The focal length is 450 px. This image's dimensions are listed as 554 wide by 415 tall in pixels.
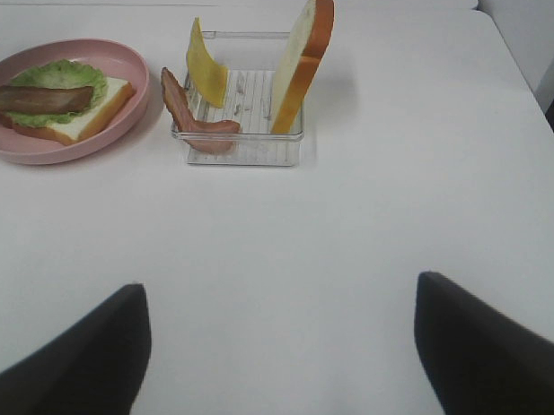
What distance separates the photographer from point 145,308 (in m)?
0.117

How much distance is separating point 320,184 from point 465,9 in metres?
0.411

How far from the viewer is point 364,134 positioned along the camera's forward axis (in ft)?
1.643

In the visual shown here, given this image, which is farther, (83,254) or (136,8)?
(136,8)

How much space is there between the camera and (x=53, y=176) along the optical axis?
0.469m

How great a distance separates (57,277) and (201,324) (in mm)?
138

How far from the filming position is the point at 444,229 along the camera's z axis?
42.0cm

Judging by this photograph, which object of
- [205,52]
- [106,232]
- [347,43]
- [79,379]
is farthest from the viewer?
[347,43]

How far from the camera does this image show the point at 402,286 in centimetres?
38.5

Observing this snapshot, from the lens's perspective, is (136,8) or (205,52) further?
(136,8)

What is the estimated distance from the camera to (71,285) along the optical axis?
1.281 feet

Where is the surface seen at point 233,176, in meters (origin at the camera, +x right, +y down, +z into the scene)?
(-0.046, -0.033, 0.467)

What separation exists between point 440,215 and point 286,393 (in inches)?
8.60

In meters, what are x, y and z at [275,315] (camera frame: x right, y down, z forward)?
(-0.001, 0.089, 0.370)

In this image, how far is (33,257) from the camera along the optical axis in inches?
16.10

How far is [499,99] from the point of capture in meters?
0.533

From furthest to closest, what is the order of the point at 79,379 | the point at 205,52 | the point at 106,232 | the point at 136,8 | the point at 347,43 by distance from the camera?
the point at 136,8 > the point at 347,43 > the point at 205,52 > the point at 106,232 > the point at 79,379

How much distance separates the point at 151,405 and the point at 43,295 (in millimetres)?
138

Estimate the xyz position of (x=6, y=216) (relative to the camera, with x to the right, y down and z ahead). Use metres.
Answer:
(-0.261, 0.008, 0.438)

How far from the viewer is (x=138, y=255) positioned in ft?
1.339

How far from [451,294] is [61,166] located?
46.5 centimetres

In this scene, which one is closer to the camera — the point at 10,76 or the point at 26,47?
the point at 10,76

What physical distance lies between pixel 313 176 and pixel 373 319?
162 millimetres
